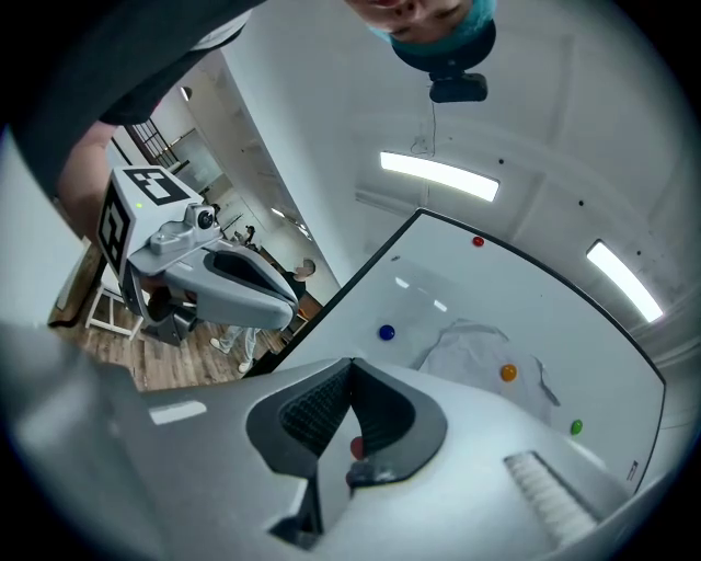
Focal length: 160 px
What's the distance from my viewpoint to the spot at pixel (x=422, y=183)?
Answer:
8 feet
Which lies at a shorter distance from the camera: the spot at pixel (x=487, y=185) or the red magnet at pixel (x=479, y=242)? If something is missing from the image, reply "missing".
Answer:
the red magnet at pixel (x=479, y=242)
